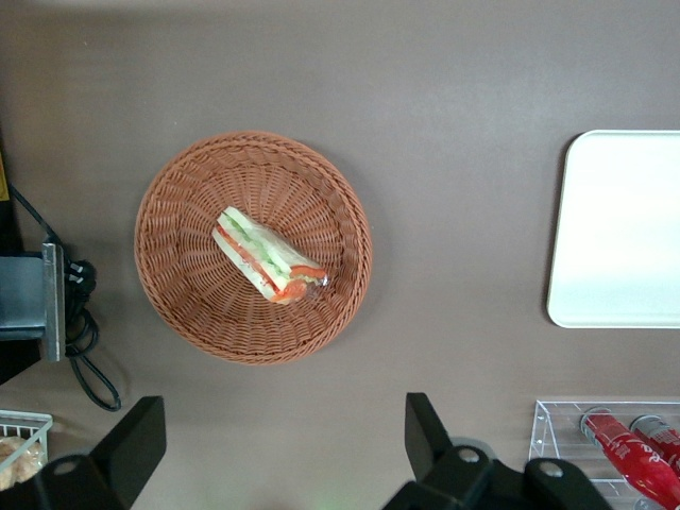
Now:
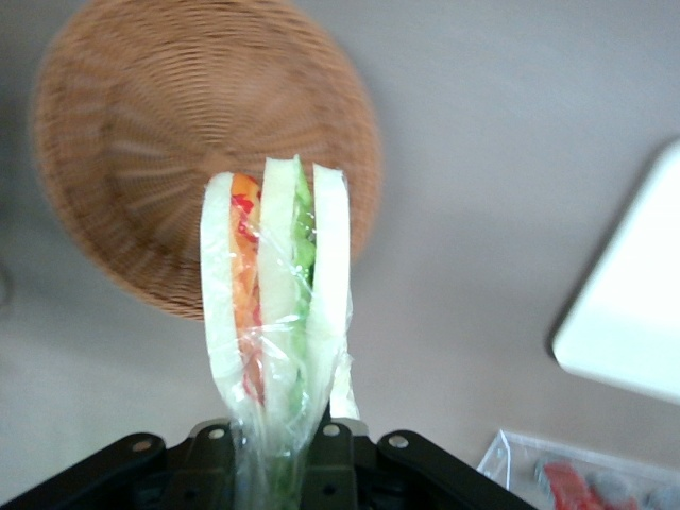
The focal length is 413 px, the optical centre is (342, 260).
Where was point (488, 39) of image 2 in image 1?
[412, 113]
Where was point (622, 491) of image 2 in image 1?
[662, 426]
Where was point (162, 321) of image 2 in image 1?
[241, 378]
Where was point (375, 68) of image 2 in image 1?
[344, 154]
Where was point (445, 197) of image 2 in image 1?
[422, 224]
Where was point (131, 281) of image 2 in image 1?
[216, 346]
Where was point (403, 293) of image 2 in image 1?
[415, 304]
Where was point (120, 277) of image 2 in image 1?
[208, 345]
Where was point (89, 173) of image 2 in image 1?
[173, 279]
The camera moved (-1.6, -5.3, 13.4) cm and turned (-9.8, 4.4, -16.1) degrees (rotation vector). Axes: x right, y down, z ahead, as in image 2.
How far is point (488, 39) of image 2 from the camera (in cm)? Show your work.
Match in image 1: (412, 113)
Lens distortion: small
Without the rotation = (412, 113) rotated by (9.8, -4.4, 16.1) degrees = (434, 54)
Disparity in x = 434 - 488 = -54 px
Pixels from centre = 434 - 342 = 92 px
Depth = (focal length * move right - pixels from centre * move ahead) / disparity = (413 * (-1.6) - 92 * 13.4) / (-54) = (-660.8 - 1232.8) / (-54) = -1893.6 / (-54) = 35.1 cm
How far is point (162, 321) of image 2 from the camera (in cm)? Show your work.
Match in image 1: (241, 378)
Lens distortion: small
Without the rotation = (241, 378) rotated by (9.8, -4.4, 16.1) degrees = (191, 271)
Disparity in y = 271 - 321 = -50 px
Pixels from centre = 271 - 260 = 11 px
Depth = (focal length * move down - pixels from centre * move ahead) / disparity = (413 * (-5.3) - 11 * 13.4) / (-50) = (-2188.9 - 147.4) / (-50) = -2336.3 / (-50) = 46.7 cm
